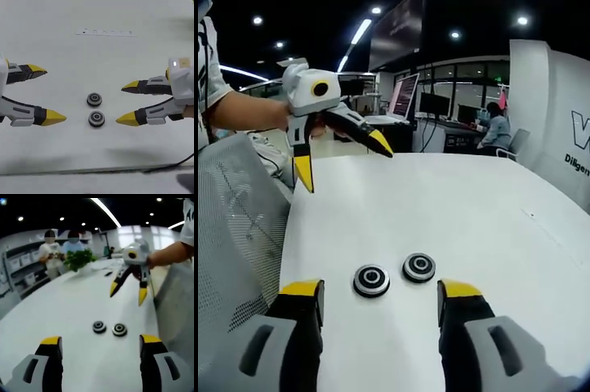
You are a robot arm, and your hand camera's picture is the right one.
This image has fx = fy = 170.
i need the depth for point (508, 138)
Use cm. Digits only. 169.5
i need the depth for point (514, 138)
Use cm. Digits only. 174.1
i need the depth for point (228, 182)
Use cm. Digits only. 16.4
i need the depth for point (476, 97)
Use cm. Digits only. 297.3
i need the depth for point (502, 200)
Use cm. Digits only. 42.7
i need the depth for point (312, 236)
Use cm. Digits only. 25.2
